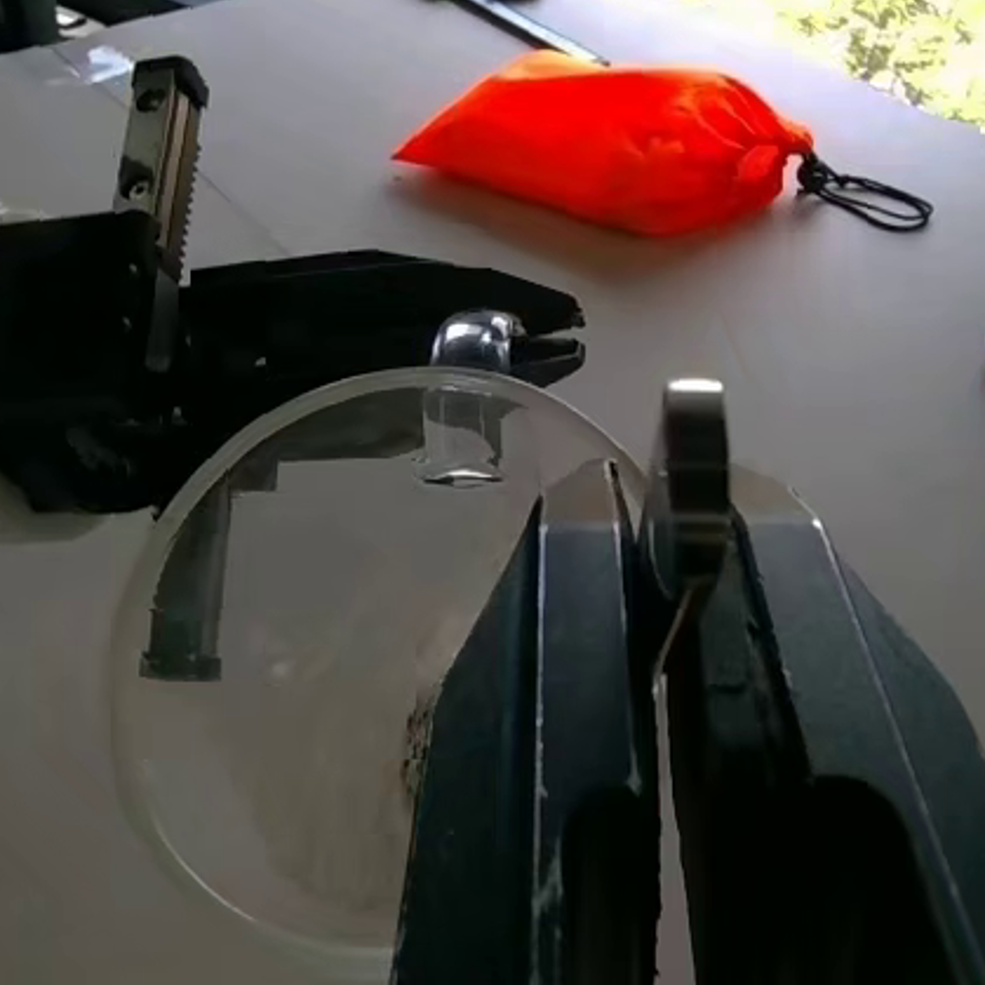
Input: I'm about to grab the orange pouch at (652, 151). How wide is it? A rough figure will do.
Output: 8 centimetres
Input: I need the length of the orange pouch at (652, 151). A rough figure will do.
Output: 17 centimetres
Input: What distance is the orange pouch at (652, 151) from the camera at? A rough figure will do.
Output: 45 centimetres
